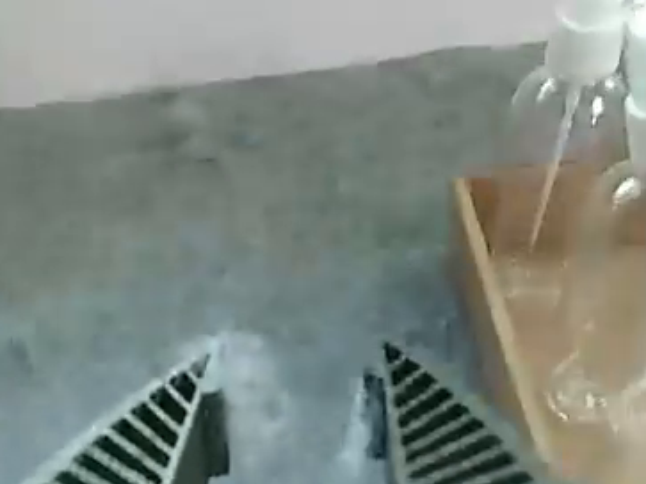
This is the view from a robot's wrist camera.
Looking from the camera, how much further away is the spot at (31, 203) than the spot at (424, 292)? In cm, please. 5.4 cm, approximately.
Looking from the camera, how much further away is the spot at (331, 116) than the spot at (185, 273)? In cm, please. 8.5 cm, approximately.
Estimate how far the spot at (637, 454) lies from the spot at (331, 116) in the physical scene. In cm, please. About 23.3 cm apart.
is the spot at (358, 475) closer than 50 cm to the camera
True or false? true
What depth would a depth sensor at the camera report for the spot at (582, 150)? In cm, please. 28.3 cm from the camera.
